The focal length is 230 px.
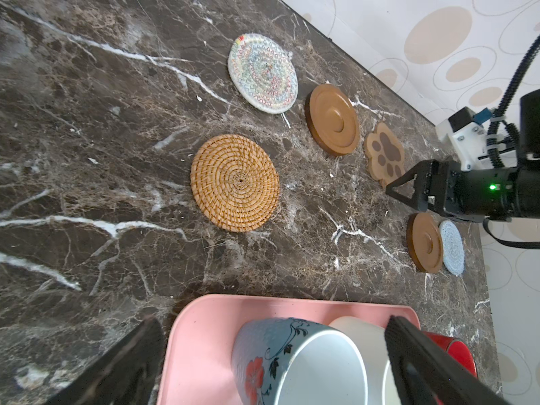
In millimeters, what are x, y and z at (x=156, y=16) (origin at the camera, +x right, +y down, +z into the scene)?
(-125, -191, 252)

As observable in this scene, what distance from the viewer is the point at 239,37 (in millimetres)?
295

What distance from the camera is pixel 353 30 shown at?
43.1 centimetres

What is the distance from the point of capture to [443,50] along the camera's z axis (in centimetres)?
44.5

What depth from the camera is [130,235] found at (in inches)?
7.95

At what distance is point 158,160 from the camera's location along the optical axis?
0.23 meters

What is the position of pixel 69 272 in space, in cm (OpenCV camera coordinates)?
(-15.4, 5.1, 17.7)

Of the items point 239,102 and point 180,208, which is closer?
point 180,208

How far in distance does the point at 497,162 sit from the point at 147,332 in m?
0.41

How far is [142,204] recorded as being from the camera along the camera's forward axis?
211 millimetres

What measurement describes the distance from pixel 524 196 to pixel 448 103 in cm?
42.4

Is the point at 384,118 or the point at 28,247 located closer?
the point at 28,247

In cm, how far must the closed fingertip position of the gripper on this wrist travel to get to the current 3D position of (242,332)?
14.4

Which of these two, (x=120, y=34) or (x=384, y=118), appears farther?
(x=384, y=118)

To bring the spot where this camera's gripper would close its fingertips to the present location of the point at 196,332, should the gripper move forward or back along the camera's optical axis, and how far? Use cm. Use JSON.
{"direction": "forward", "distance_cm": 11.6}

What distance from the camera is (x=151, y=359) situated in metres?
0.09

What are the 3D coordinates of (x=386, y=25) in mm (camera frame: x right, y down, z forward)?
(217, -306, 417)

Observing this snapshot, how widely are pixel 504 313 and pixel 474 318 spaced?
0.17 meters

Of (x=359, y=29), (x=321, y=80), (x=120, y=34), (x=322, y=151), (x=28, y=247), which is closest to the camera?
(x=28, y=247)

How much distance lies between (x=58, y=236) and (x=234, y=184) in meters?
0.15

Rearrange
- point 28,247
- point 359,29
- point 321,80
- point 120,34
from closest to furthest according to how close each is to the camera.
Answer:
point 28,247, point 120,34, point 321,80, point 359,29

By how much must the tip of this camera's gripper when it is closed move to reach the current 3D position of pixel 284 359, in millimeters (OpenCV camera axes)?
(8, 42, 49)

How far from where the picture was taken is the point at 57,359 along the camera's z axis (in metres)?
0.17

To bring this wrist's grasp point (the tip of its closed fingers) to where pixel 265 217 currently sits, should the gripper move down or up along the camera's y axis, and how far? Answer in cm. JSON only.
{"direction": "up", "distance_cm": 3.5}

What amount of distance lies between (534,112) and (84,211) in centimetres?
43.6

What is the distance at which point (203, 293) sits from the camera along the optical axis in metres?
0.22
